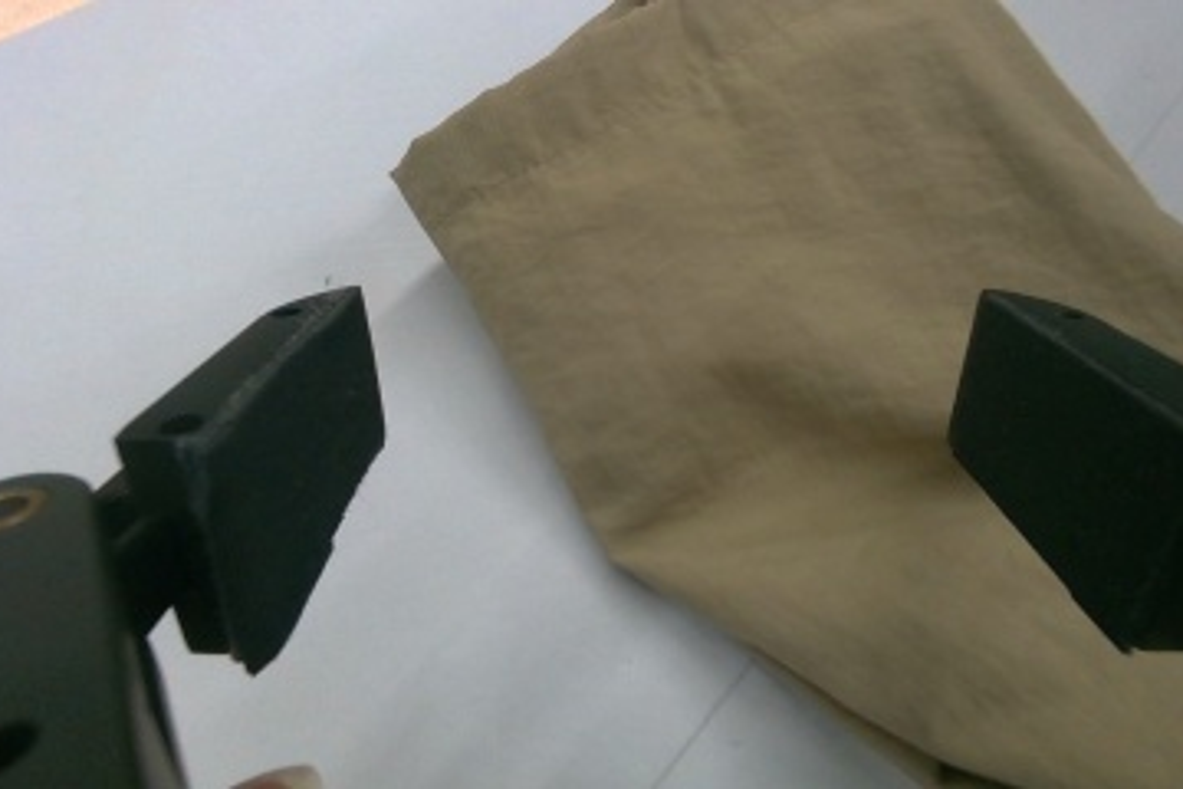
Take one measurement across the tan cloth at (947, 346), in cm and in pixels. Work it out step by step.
Real span ≈ 13.0 cm
Opposite edges: (686, 600), (1128, 172)
Span in the image = √((1128 - 686)² + (600 - 172)²) = 615 px
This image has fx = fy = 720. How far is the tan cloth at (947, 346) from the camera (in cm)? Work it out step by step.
Distance = focal length · real span / span in the image = 720 · 13.0 / 615 = 15.2 cm
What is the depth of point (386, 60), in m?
0.247
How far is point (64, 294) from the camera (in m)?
0.194
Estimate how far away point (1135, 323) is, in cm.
14.8
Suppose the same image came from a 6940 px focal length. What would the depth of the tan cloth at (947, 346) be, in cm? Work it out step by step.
Distance = focal length · real span / span in the image = 6940 · 13.0 / 615 = 146.7 cm
